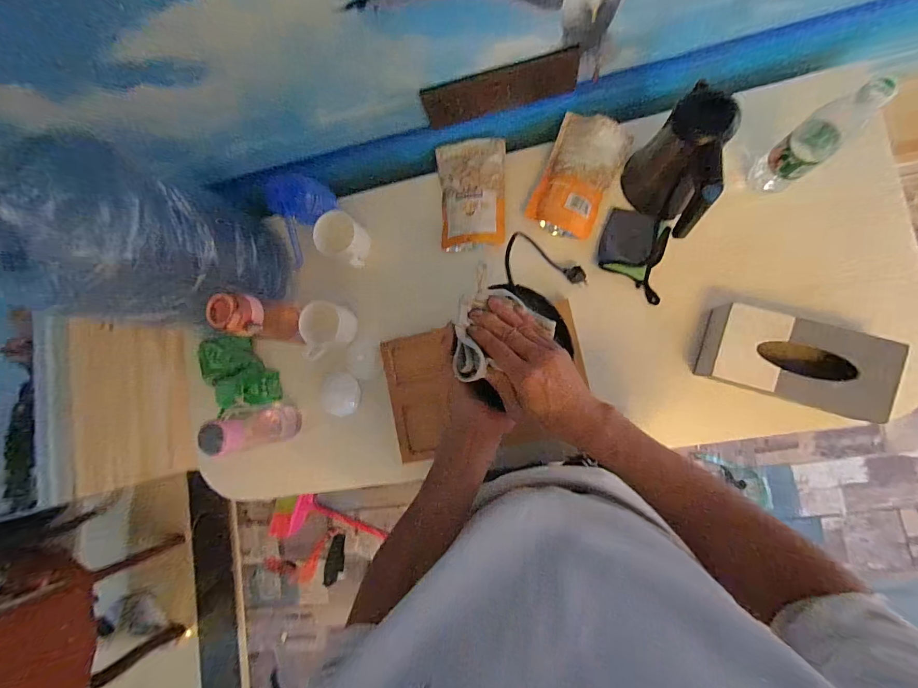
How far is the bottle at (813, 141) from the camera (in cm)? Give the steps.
Edges: (757, 190), (891, 76)
True size ≈ 26.1 cm
Apparent size = √((891 - 757)² + (190 - 76)²) = 176 px
Focal length ≈ 390 px
Depth = focal length · true size / apparent size = 390 · 26.1 / 176 = 57.8 cm
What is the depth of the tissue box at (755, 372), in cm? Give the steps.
Edges: (701, 335), (899, 387)
True size ≈ 32.4 cm
Apparent size = √((899 - 701)² + (387 - 335)²) = 205 px
Depth = focal length · true size / apparent size = 390 · 32.4 / 205 = 61.6 cm
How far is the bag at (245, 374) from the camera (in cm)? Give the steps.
Edges: (225, 333), (242, 408)
True size ≈ 16.2 cm
Apparent size = √((242 - 225)² + (408 - 333)²) = 77 px
Depth = focal length · true size / apparent size = 390 · 16.2 / 77 = 82.1 cm
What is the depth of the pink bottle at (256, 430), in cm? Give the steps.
Edges: (197, 442), (301, 417)
True size ≈ 19.3 cm
Apparent size = √((301 - 197)² + (442 - 417)²) = 107 px
Depth = focal length · true size / apparent size = 390 · 19.3 / 107 = 70.3 cm
